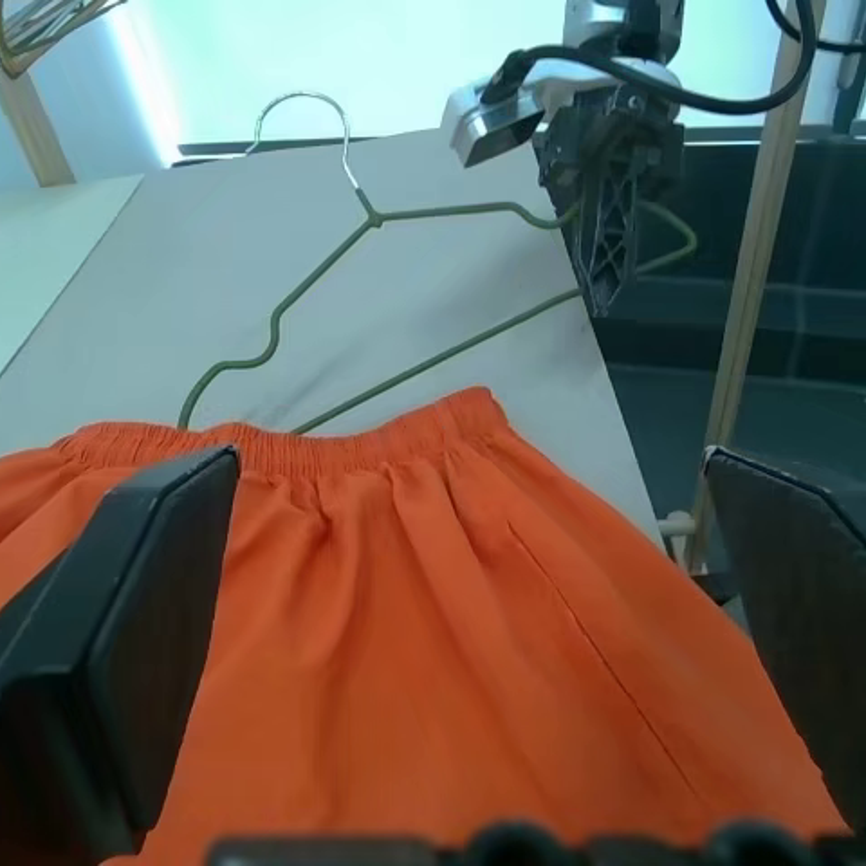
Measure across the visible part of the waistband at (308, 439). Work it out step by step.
Actual span ≈ 21.1 cm
Edge pixels: (76, 461), (505, 421)
Span in the image = √((505 - 76)² + (461 - 421)²) = 431 px
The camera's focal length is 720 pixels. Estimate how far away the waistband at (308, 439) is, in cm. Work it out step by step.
Distance from the camera = focal length · actual span / span in the image = 720 · 21.1 / 431 = 35.2 cm
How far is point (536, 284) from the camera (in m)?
0.474
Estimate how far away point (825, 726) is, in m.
0.076
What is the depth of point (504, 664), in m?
0.243
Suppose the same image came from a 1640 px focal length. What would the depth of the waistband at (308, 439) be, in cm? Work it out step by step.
Distance from the camera = focal length · actual span / span in the image = 1640 · 21.1 / 431 = 80.3 cm
